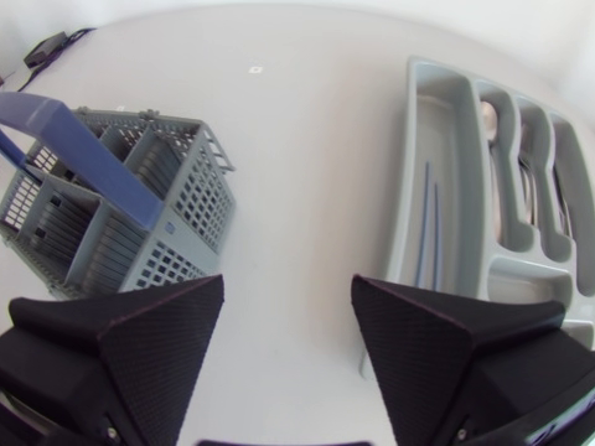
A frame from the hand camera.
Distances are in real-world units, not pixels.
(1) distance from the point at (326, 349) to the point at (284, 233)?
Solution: Approximately 11.5 centimeters
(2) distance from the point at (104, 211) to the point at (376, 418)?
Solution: Approximately 28.0 centimeters
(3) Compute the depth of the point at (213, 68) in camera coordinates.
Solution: Approximately 38.6 centimeters
